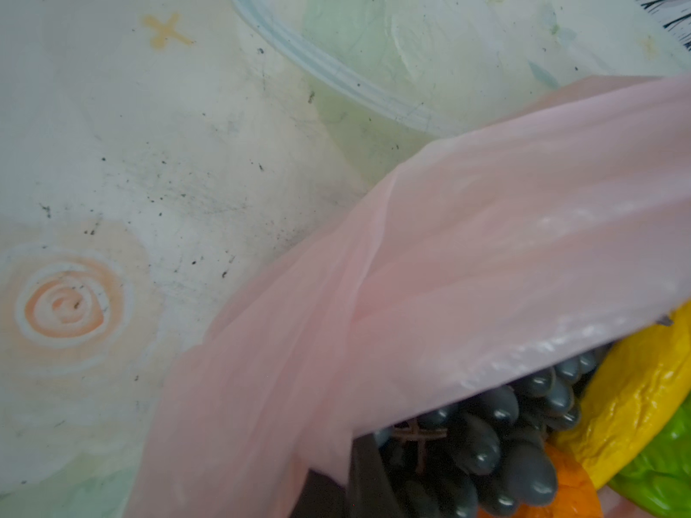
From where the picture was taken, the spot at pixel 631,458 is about 5.5 in away.
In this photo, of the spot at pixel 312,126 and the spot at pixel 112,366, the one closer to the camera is the spot at pixel 112,366.
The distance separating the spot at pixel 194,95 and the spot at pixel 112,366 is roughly 4.9 in.
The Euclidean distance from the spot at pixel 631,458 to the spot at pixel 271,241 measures 7.8 in.
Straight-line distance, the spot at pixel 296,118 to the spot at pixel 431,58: 4.6 in.
